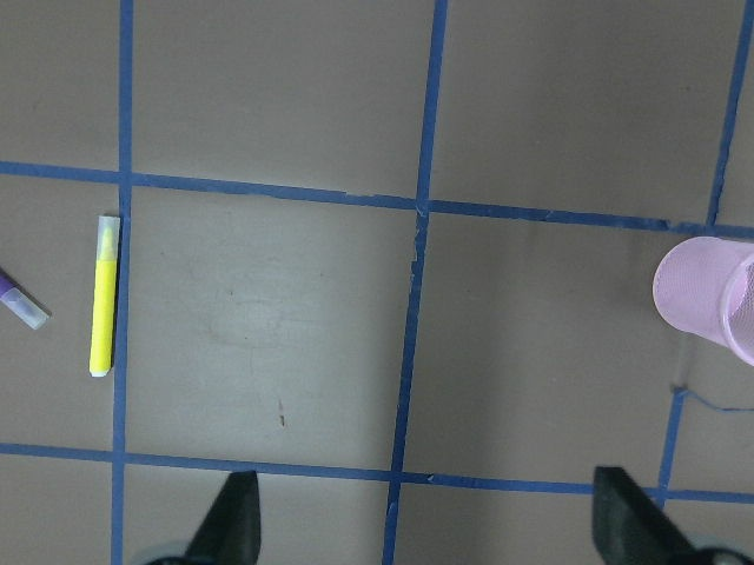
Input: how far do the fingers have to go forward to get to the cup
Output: 0.226 m
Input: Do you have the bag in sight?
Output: no
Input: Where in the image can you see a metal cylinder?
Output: not in this picture
